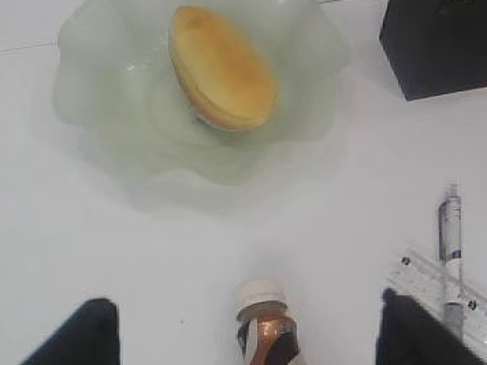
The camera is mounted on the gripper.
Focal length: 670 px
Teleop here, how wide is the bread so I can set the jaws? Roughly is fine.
60 millimeters
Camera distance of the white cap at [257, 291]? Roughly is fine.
419 millimeters
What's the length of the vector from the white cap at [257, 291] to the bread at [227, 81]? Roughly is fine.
152 millimeters
